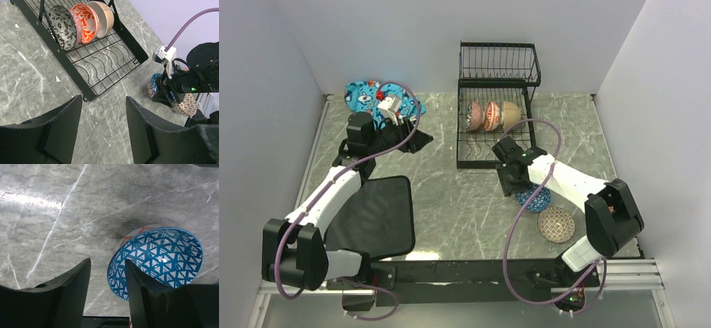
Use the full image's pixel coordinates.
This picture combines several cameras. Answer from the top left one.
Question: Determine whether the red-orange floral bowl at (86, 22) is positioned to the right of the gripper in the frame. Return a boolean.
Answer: False

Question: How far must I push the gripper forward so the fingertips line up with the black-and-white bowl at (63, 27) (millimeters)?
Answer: 309 millimeters.

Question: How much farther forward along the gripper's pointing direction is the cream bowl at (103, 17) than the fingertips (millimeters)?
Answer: 334 millimeters.

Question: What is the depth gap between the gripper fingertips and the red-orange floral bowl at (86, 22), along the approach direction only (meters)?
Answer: 0.360 meters.

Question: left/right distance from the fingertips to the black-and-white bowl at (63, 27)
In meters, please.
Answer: 0.140 meters left.

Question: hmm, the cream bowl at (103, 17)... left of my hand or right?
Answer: Left.

